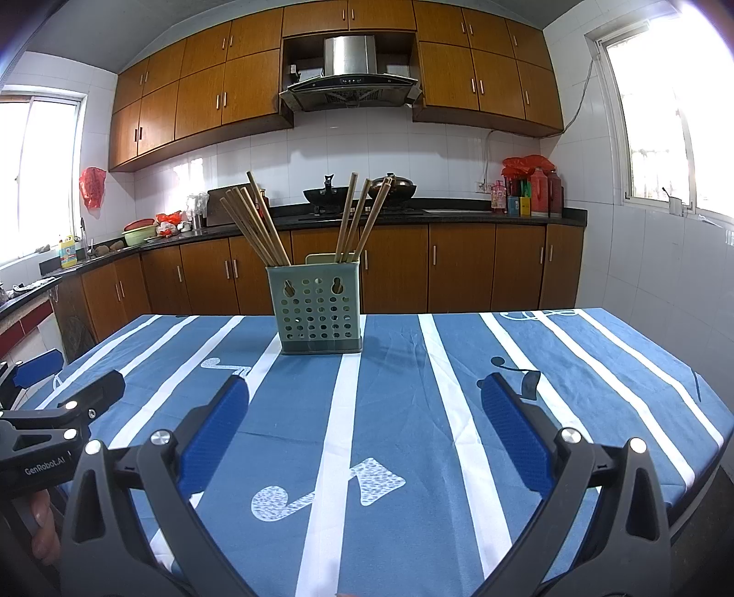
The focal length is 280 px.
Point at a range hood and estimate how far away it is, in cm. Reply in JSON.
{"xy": [350, 81], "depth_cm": 132.2}
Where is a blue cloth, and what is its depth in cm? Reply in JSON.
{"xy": [281, 448], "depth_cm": 24.9}
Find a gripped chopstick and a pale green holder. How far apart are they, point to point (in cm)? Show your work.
Gripped chopstick: at (281, 253), depth ≈ 37.1 cm
Pale green holder: at (317, 295), depth ≈ 40.1 cm
Offset in the image plane ≈ 7.3 cm
Depth offset = 40.1 − 37.1 = 3.0 cm
Straight-line distance = √(offset in the image plane² + depth offset²) = √(7.3² + 3.0²) = 7.9 cm
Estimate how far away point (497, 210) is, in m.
1.927
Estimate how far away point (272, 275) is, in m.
0.385
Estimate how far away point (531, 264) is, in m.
1.572
